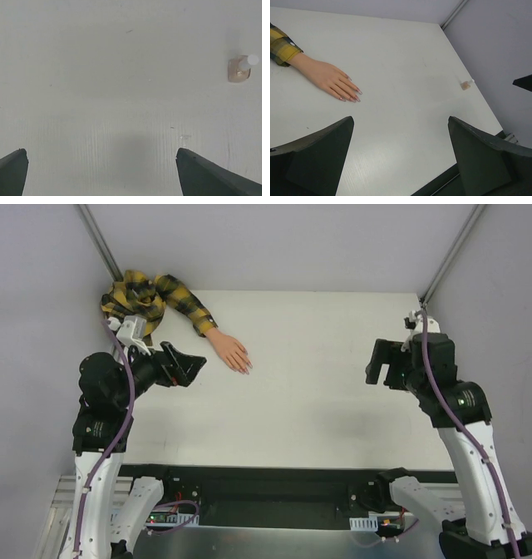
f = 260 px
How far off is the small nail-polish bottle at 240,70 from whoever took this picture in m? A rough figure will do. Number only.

0.38

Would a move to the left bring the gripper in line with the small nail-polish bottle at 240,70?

No.

